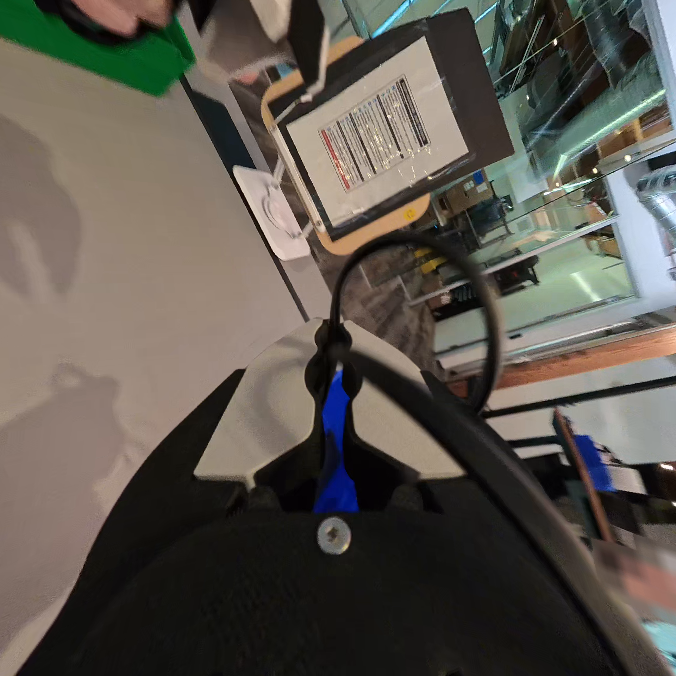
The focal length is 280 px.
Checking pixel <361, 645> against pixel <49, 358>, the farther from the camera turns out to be pixel <49, 358>.
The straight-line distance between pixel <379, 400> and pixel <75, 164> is 19.8 inches.
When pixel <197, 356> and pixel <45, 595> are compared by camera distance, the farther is pixel <197, 356>.
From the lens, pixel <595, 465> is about 69.0 inches away.
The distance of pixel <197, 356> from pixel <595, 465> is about 93.1 inches.
